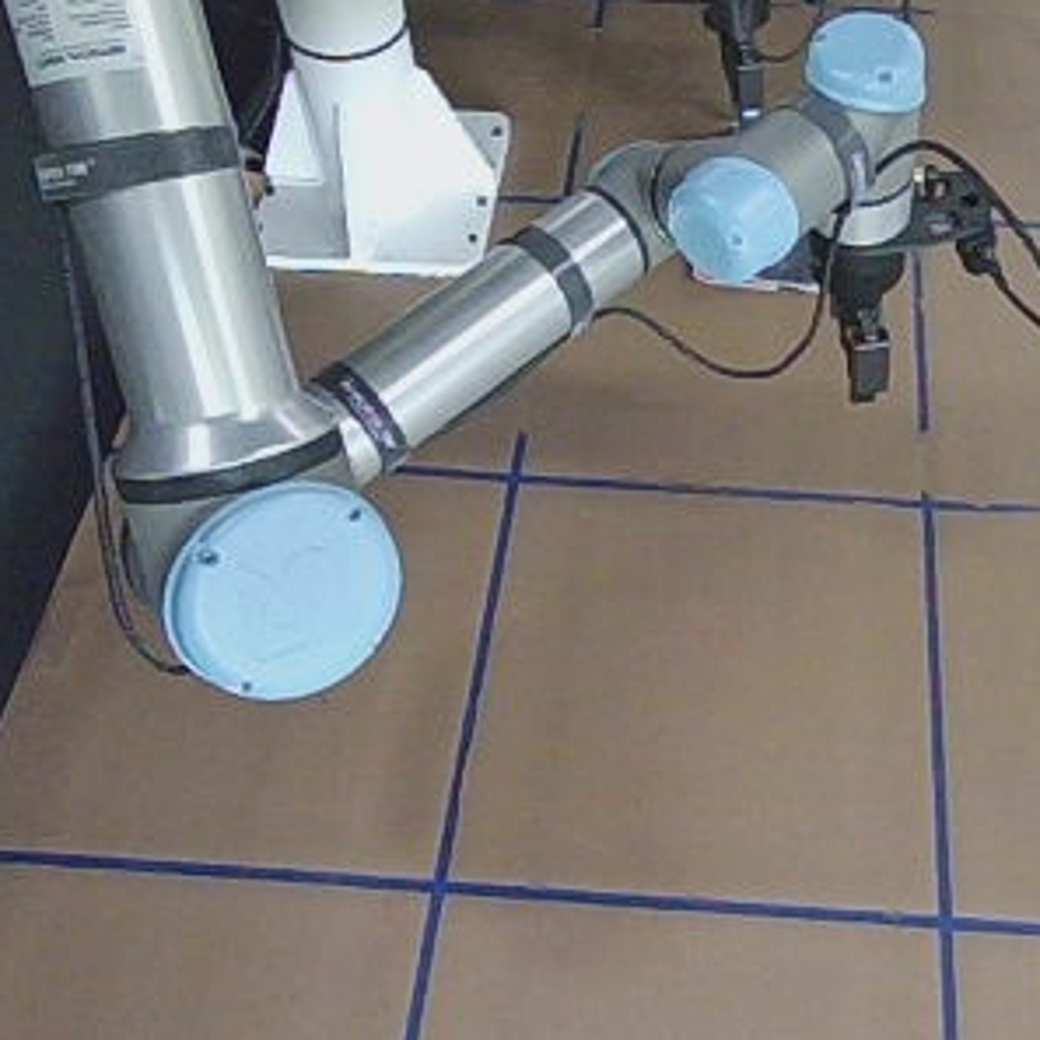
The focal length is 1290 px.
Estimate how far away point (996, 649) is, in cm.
114.6
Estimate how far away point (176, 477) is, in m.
0.62
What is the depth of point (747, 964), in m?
0.99
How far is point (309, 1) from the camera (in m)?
1.22
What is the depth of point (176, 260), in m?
0.61
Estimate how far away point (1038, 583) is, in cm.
118.9
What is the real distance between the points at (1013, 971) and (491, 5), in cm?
134.9
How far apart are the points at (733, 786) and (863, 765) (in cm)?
11.1
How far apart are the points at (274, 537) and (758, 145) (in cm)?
39.1
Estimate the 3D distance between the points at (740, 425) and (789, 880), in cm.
46.9
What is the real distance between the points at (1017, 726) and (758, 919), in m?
0.28
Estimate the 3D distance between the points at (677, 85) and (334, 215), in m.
0.46
